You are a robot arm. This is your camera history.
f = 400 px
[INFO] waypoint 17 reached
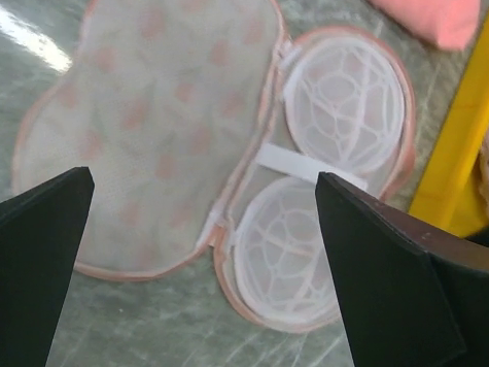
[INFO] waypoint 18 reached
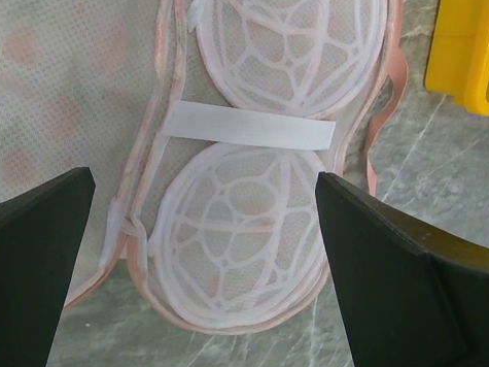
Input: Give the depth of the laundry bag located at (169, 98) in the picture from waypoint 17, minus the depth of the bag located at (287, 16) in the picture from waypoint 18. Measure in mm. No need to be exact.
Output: 81
